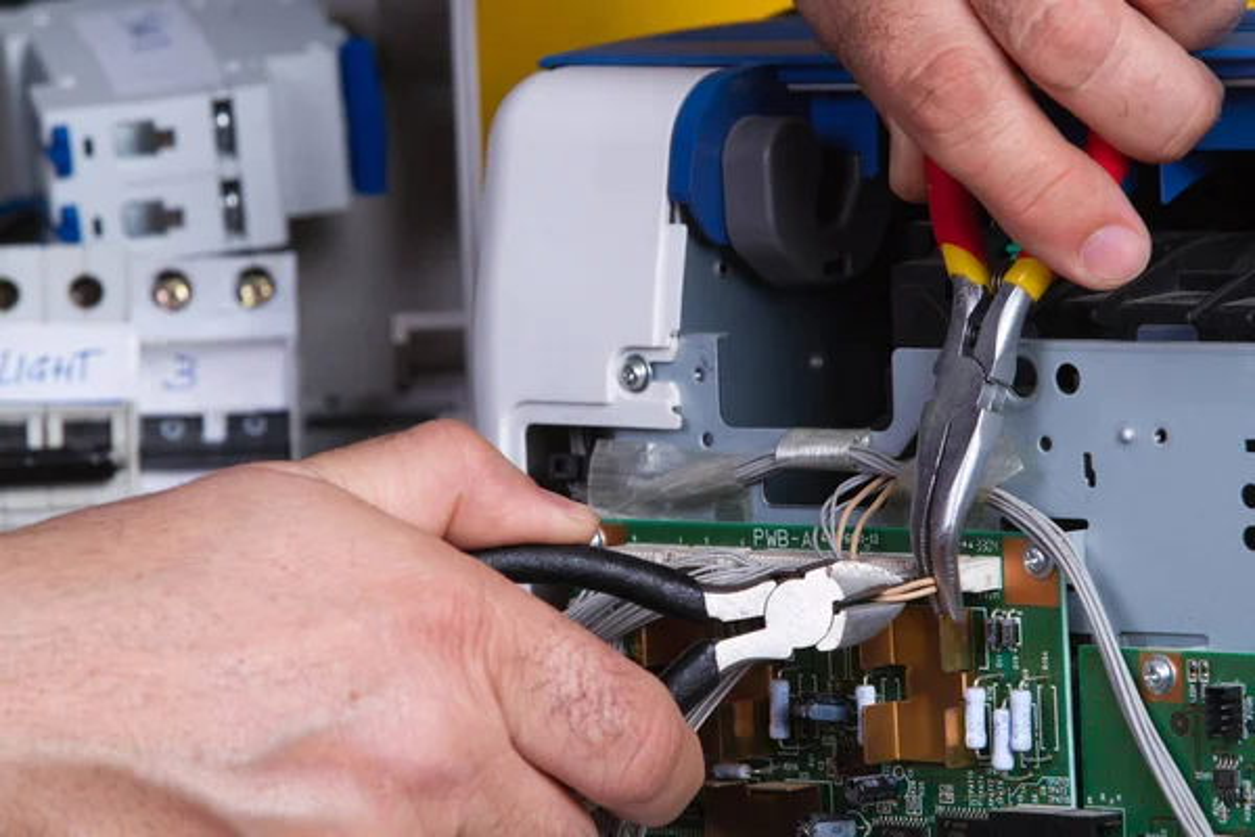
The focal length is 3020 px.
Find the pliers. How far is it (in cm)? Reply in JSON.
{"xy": [973, 373], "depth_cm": 59.3}
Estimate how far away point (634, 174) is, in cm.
66.6
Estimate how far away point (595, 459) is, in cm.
67.0
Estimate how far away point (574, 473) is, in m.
0.69
